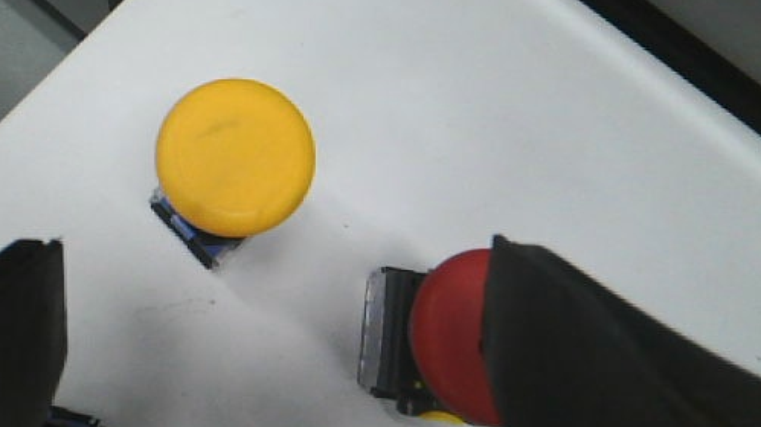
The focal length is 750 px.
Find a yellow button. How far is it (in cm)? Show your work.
Position in the image: (237, 156)
Edge pixels: (156, 158), (314, 158)
Size in the image = 314 − 156 = 158 px
True size ≈ 3.7 cm
Depth = focal length × true size ÷ size in the image = 750 × 3.7 ÷ 158 = 17.6 cm
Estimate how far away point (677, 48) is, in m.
0.28
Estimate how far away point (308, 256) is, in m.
0.24
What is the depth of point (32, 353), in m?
0.10
